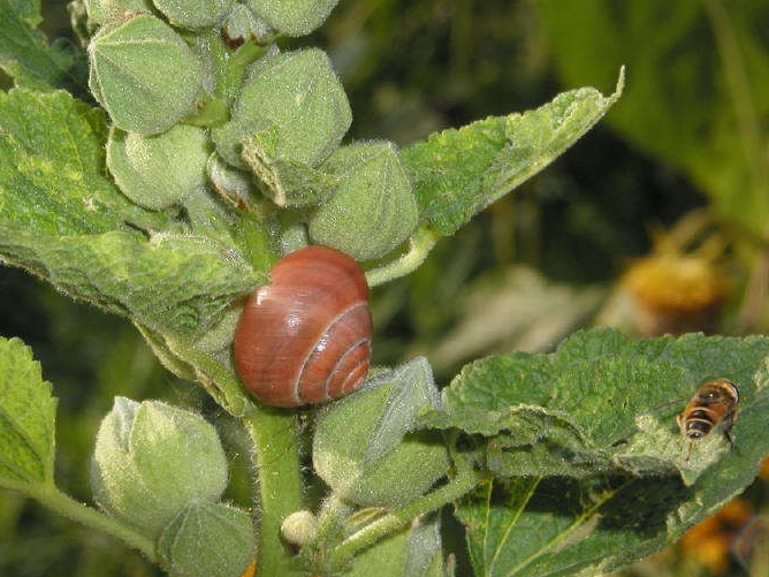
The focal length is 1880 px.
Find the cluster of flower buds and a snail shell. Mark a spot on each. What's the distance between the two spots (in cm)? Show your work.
Cluster of flower buds: pixel (172, 491), depth ≈ 24.0 cm
Snail shell: pixel (305, 329), depth ≈ 23.3 cm
Gap in the image plane ≈ 2.7 cm
Depth gap = 24.0 - 23.3 = 0.7 cm
Straight-line distance = √(gap in the image plane² + depth gap²) = √(2.7² + 0.7²) = 2.8 cm
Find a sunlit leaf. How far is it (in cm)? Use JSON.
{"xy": [496, 154], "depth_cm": 25.5}
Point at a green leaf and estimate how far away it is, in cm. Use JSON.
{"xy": [75, 217], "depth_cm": 24.5}
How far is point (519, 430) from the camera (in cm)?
23.1
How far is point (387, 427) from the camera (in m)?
0.239
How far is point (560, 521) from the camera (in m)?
0.269
